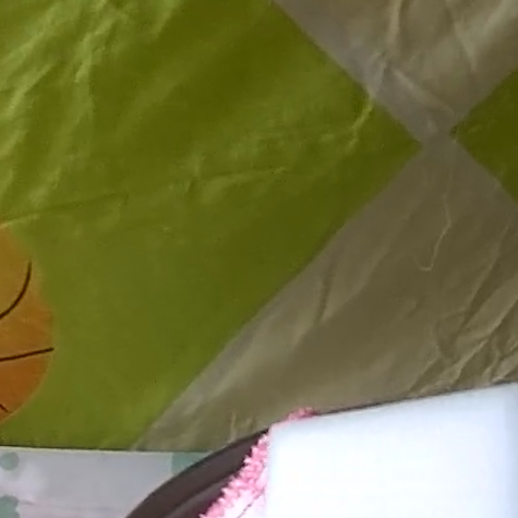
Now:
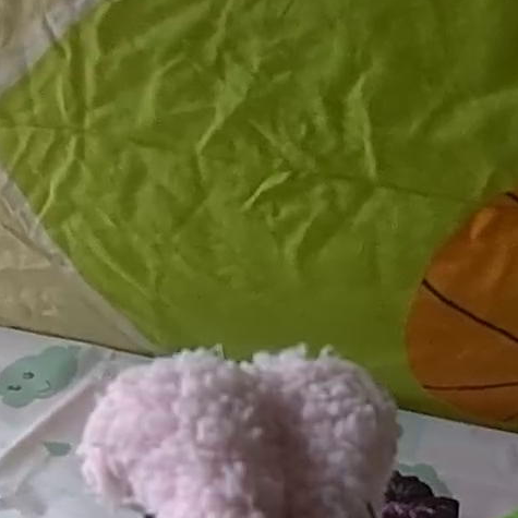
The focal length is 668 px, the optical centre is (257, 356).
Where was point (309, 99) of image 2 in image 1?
out of view
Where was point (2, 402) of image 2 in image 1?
out of view
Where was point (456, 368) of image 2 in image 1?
out of view
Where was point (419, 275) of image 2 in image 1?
out of view
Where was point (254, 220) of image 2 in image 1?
out of view
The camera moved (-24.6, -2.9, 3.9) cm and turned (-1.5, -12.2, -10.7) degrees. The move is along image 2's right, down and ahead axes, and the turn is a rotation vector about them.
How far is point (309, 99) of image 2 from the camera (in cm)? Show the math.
Match in image 1: out of view, so can't triangulate
Depth ≈ 27.4 cm
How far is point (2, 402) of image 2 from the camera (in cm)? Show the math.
Match in image 1: out of view, so can't triangulate
Depth ≈ 33.6 cm
